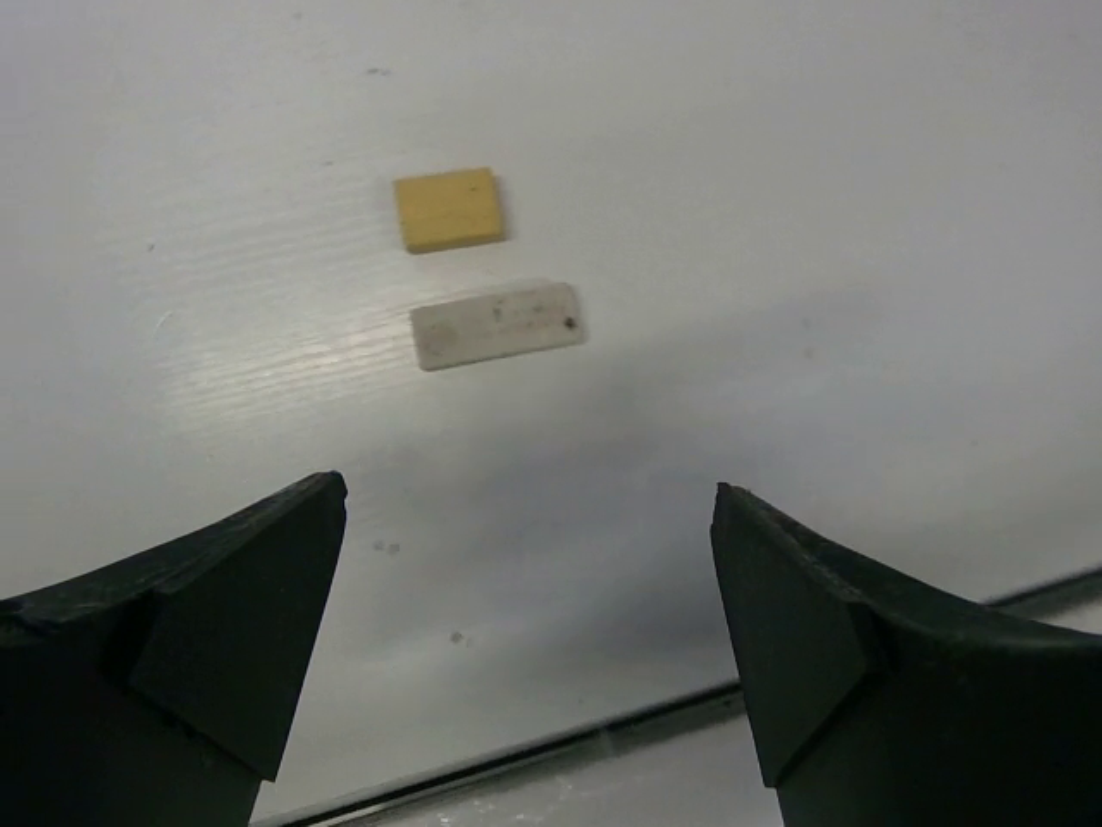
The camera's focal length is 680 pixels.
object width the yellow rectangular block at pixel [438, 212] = 1.3 in
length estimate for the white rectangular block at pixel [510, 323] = 2.1 in
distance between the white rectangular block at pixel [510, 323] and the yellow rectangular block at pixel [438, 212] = 1.7 in
